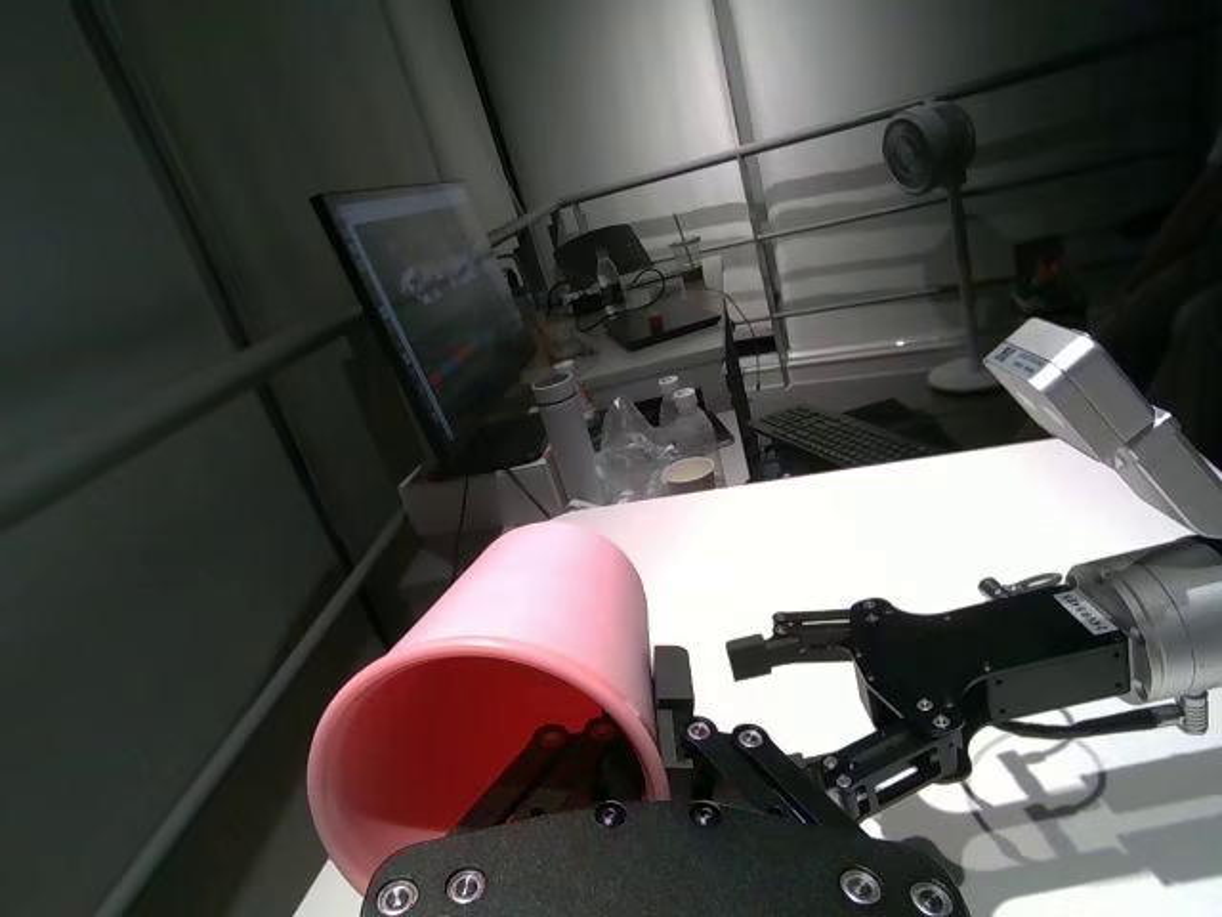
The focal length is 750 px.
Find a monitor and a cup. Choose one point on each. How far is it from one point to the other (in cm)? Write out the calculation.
Monitor: pixel (413, 249), depth ~ 110.3 cm
Cup: pixel (537, 640), depth ~ 13.2 cm
Difference across the image ~ 43.4 cm
Depth difference = 110.3 - 13.2 = 97.1 cm
Total distance = sqrt(difference across the image**2 + depth difference**2) = sqrt(43.4**2 + 97.1**2) = 106.4 cm
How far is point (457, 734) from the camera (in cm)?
18.0
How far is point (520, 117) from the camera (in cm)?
298.4
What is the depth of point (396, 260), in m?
1.03
